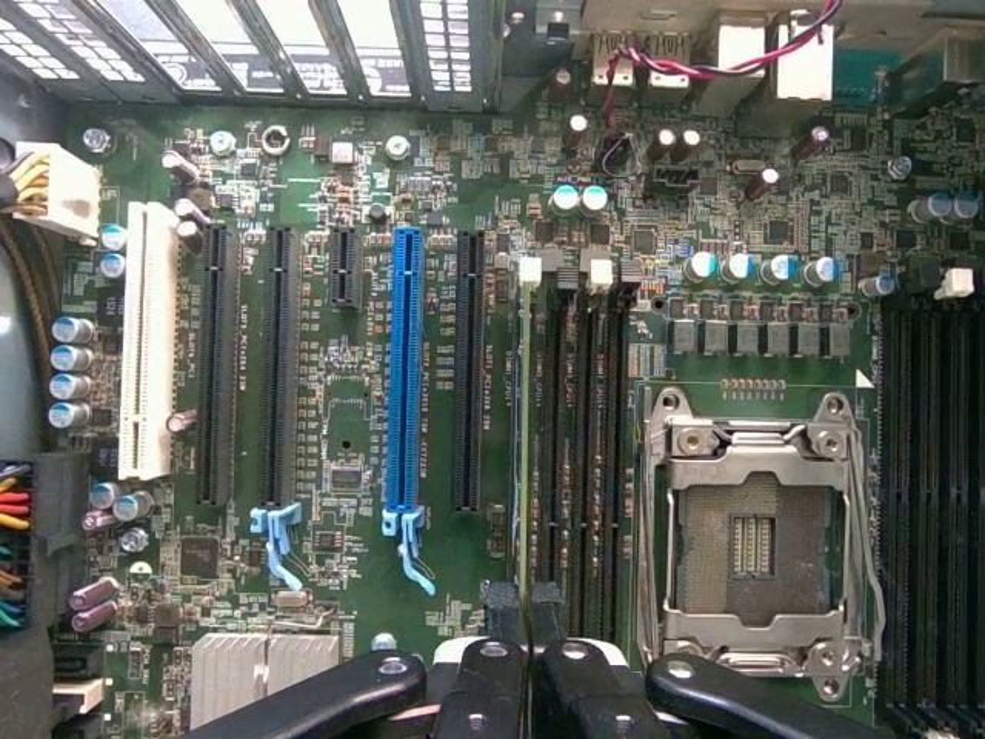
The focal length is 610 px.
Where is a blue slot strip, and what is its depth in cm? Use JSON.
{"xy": [402, 508], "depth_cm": 19.1}
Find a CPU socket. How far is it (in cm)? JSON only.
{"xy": [767, 530], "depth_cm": 20.0}
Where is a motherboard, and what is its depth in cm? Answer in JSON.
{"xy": [405, 362], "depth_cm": 19.5}
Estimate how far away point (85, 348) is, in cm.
19.7
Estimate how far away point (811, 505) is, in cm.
20.0
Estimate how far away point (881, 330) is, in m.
0.20
